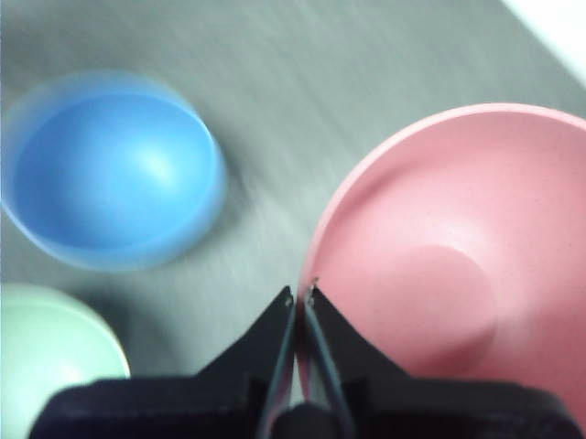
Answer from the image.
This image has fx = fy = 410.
Seen from the camera, of pixel 453,227 and pixel 211,85 the further one is pixel 211,85.
The camera is separated from pixel 435,184 by 17.8 cm.
Pixel 83,41 has a depth from the camera of 39.6 cm.
Measured from the camera, the closer of pixel 284,201 and pixel 532,192 is pixel 532,192.
Seen from the camera, pixel 440,365 lies at a depth of 18.1 cm.
